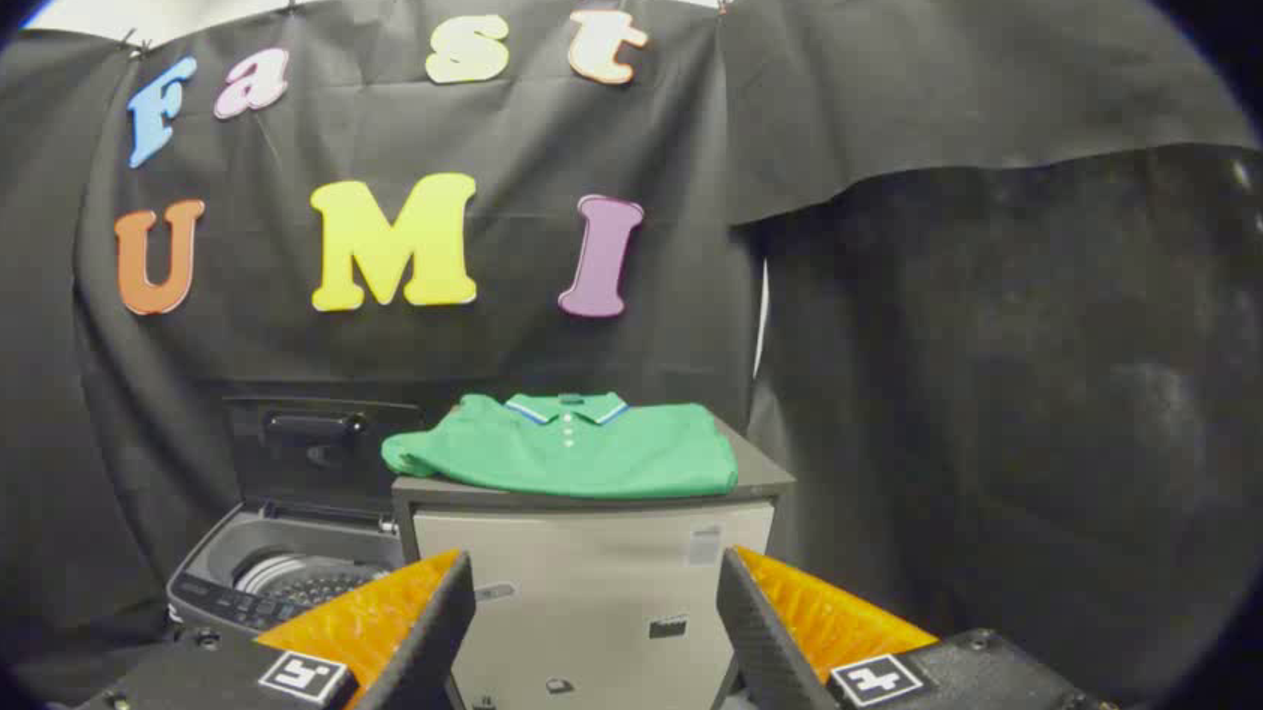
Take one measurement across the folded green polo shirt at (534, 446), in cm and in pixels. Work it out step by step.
True size ~ 36.7 cm
Edges: (383, 446), (731, 446)
Size in the image = 731 - 383 = 348 px
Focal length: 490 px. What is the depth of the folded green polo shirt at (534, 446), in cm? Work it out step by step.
Depth = focal length * true size / size in the image = 490 * 36.7 / 348 = 51.7 cm
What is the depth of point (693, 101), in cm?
98.9
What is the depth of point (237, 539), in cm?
58.1
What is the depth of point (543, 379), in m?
1.069
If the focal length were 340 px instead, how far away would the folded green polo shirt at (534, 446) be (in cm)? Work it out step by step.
Depth = focal length * true size / size in the image = 340 * 36.7 / 348 = 35.9 cm
